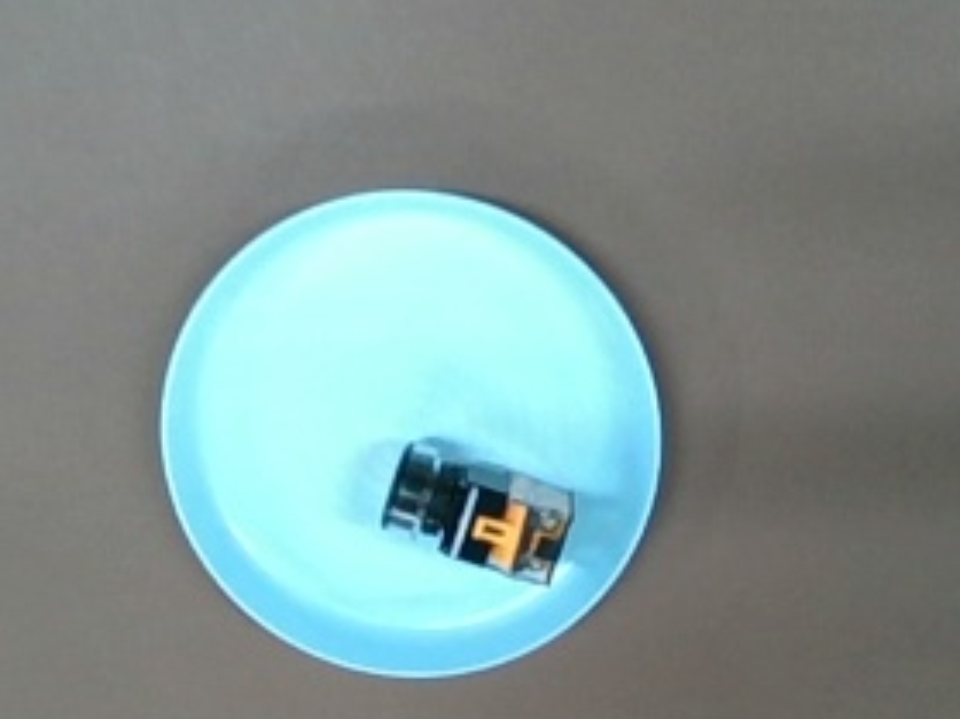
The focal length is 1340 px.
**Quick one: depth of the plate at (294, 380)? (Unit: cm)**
50.1cm

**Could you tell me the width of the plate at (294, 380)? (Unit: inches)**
7.3in

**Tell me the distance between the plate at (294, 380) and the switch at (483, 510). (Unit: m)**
0.090m

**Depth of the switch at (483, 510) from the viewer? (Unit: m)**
0.475m

